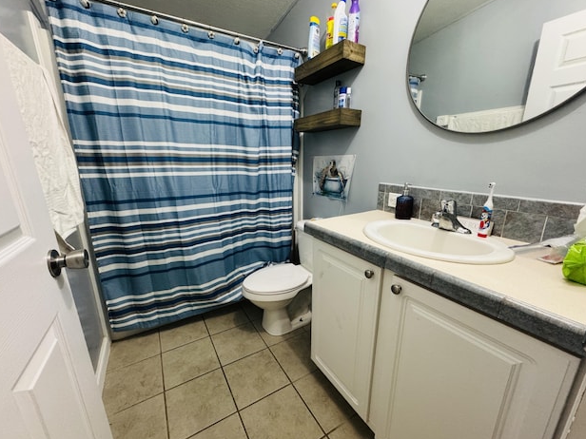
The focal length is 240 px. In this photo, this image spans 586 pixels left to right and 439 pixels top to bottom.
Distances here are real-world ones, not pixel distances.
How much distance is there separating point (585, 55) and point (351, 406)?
60.0 inches

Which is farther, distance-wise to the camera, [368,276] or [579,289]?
[368,276]

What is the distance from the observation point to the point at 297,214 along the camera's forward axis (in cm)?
211

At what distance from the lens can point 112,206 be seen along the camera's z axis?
1371mm

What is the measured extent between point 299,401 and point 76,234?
1448mm

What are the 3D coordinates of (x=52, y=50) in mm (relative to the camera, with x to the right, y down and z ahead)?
(-1192, -837, 1190)

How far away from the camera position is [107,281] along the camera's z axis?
4.70 ft

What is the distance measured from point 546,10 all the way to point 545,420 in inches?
45.6

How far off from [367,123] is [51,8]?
64.3 inches

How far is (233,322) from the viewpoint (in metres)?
1.78

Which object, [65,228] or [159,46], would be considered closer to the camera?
[65,228]

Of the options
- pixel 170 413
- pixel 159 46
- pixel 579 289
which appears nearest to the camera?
pixel 579 289

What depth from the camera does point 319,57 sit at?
142cm

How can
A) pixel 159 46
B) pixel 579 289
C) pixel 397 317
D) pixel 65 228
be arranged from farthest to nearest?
pixel 159 46 > pixel 65 228 > pixel 397 317 > pixel 579 289

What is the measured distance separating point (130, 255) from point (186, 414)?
3.03 ft

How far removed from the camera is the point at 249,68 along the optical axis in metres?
1.61

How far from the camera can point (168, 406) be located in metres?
1.17

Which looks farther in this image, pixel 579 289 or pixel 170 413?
pixel 170 413

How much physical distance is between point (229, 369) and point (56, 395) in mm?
1050

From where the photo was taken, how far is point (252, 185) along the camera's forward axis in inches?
69.4

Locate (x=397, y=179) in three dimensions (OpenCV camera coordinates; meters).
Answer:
(0.56, -0.21, 1.28)

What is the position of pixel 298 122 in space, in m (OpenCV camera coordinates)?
(0.04, -0.71, 1.75)

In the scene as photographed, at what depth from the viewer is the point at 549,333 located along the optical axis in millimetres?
459
